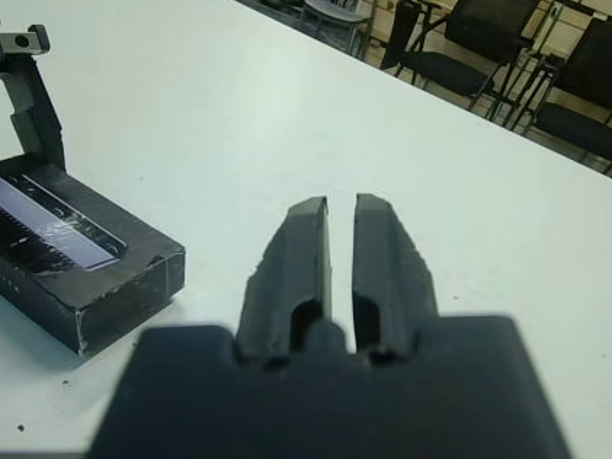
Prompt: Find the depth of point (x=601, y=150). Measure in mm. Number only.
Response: 2048

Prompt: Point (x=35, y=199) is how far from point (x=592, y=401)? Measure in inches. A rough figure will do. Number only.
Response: 12

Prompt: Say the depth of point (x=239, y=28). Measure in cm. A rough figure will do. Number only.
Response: 61

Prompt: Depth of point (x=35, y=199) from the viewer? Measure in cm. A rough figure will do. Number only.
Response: 21

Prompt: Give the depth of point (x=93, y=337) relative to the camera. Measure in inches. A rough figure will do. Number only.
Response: 7

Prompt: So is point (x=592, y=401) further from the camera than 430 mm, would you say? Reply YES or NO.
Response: NO

